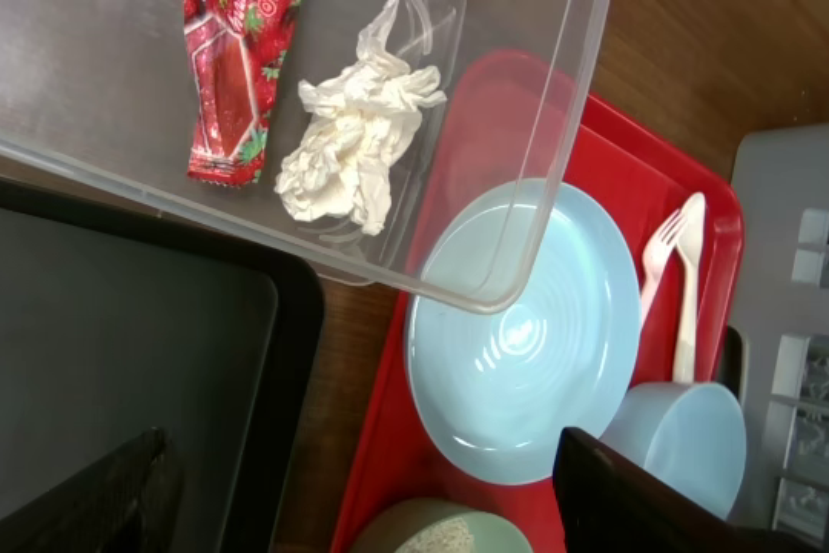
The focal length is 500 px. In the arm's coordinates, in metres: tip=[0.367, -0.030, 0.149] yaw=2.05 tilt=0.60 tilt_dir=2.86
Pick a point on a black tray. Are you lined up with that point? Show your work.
Black tray: at (25, 266)
Going straight down, the gripper lands at: (224, 336)
Offset right in the image ≈ -0.080 m
Offset up in the image ≈ 0.034 m
Image right, in the arm's axes = (cos(yaw), sin(yaw)) = (cos(2.05), sin(2.05)) = (-0.461, 0.887)
Image up, in the arm's axes = (-sin(yaw), cos(yaw)) = (-0.887, -0.461)
Move = offset right * image right + offset up * image up = -0.080 * (-0.461, 0.887) + 0.034 * (-0.887, -0.461) = (0.007, -0.087) m
Target = tip + move = (0.367, -0.030) + (0.007, -0.087) = (0.374, -0.117) m
Distance to move = sqrt(0.007^2 + (-0.087)^2) = 0.087 m
Lined up (within 0.02 m)? 0.087 >= 0.02, so no
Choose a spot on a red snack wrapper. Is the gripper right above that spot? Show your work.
Red snack wrapper: at (237, 29)
Going straight down, the gripper lands at: (224, 336)
Offset right in the image ≈ 0.001 m
Offset up in the image ≈ 0.137 m
Image right, in the arm's axes = (cos(yaw), sin(yaw)) = (cos(2.05), sin(2.05)) = (-0.461, 0.887)
Image up, in the arm's axes = (-sin(yaw), cos(yaw)) = (-0.887, -0.461)
Move = offset right * image right + offset up * image up = 0.001 * (-0.461, 0.887) + 0.137 * (-0.887, -0.461) = (-0.122, -0.062) m
Target = tip + move = (0.367, -0.030) + (-0.122, -0.062) = (0.245, -0.092) m
Distance to move = sqrt((-0.122)^2 + (-0.062)^2) = 0.137 m
Lined up (within 0.02 m)? 0.137 >= 0.02, so no
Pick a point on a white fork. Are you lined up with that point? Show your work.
White fork: at (663, 240)
Going straight down, the gripper lands at: (224, 336)
Offset right in the image ≈ 0.318 m
Offset up in the image ≈ 0.054 m
Image right, in the arm's axes = (cos(yaw), sin(yaw)) = (cos(2.05), sin(2.05)) = (-0.461, 0.887)
Image up, in the arm's axes = (-sin(yaw), cos(yaw)) = (-0.887, -0.461)
Move = offset right * image right + offset up * image up = 0.318 * (-0.461, 0.887) + 0.054 * (-0.887, -0.461) = (-0.194, 0.257) m
Target = tip + move = (0.367, -0.030) + (-0.194, 0.257) = (0.173, 0.227) m
Distance to move = sqrt((-0.194)^2 + 0.257^2) = 0.322 m
Lined up (within 0.02 m)? 0.322 >= 0.02, so no
